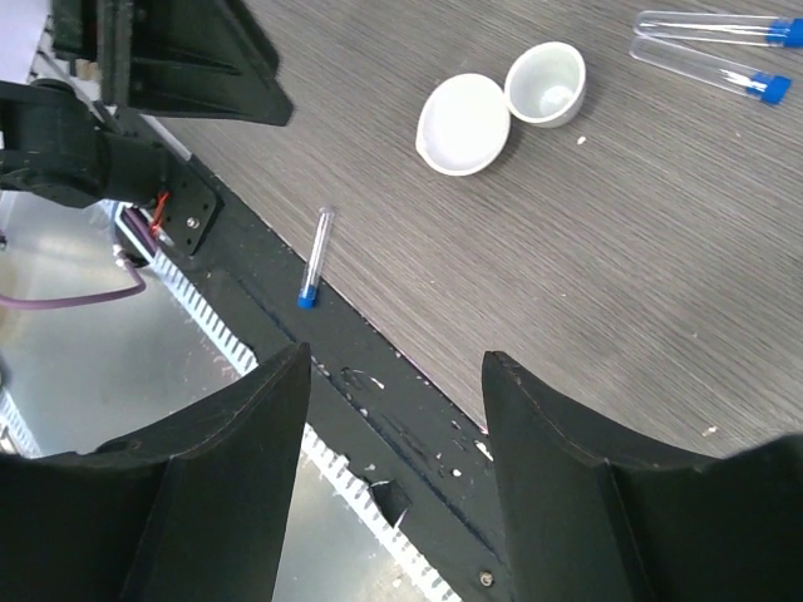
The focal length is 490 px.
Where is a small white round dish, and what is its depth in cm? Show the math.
Location: (464, 124)
Edge pixels: (441, 172), (488, 78)
Apparent size = sqrt((488 - 441)^2 + (172 - 78)^2) = 105 px
True size: about 6.5 cm
Depth = focal length * true size / apparent size = 490 * 6.5 / 105 = 30.3 cm
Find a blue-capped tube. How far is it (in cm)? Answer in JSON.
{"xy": [737, 78], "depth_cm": 26.2}
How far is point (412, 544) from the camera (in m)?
0.366
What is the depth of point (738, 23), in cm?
26.2
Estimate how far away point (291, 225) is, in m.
0.421
